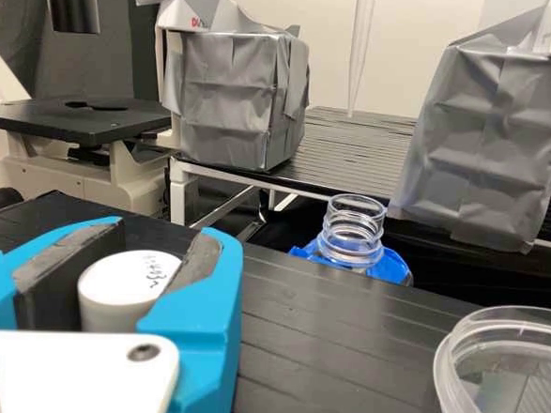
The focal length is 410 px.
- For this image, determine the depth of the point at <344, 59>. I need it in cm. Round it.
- 100 cm
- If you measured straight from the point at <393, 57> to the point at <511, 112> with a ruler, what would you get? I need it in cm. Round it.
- 77 cm
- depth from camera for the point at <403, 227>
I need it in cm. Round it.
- 33 cm
